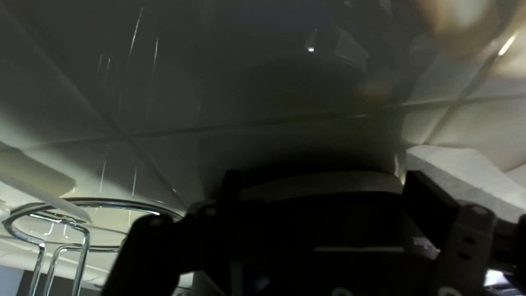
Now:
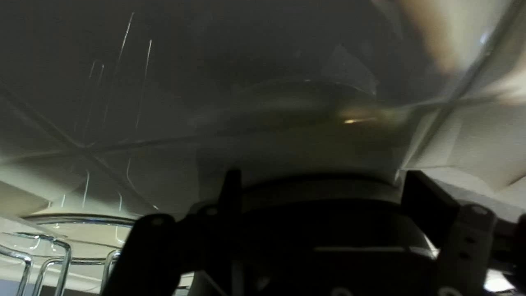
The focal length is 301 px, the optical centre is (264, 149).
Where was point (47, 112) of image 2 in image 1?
[97, 99]
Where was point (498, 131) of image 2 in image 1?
[496, 128]
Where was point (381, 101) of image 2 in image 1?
[398, 98]
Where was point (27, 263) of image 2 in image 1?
[41, 249]
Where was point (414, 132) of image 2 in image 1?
[422, 127]
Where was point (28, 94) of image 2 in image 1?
[85, 82]
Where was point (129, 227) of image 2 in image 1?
[146, 213]
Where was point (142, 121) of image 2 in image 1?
[182, 110]
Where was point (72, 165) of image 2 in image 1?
[106, 151]
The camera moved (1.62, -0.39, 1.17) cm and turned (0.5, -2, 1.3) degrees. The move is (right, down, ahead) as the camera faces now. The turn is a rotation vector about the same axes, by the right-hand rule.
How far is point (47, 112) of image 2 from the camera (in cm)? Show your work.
Match in image 1: (97, 99)
Lens distortion: small
Without the rotation = (97, 99) rotated by (-0.5, 2, -1.3) degrees = (110, 106)
Parallax in x = 110 - 47 = 63 px
Pixels from centre = 110 - 264 = -154 px
Depth = (focal length × move right - pixels from centre × move ahead) / parallax = (301 × 1.62 - (-154) × 1.17) / 63 = (487.62 - (-180.18)) / 63 = 667.8 / 63 = 10.6 cm
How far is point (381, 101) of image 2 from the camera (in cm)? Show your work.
Match in image 1: (398, 98)
Lens distortion: small
Without the rotation = (398, 98) rotated by (-0.5, 2, -1.3) degrees = (409, 97)
Parallax in x = 409 - 381 = 28 px
Pixels from centre = 409 - 264 = 145 px
Depth = (focal length × move right - pixels from centre × move ahead) / parallax = (301 × 1.62 - 145 × 1.17) / 28 = (487.62 - 169.65) / 28 = 317.97 / 28 = 11.4 cm
